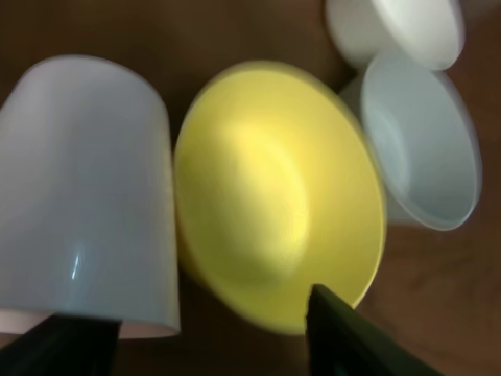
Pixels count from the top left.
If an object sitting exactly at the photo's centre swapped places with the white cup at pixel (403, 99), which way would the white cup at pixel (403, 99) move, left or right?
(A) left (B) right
A
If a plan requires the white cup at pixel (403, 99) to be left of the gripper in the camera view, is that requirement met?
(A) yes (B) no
B
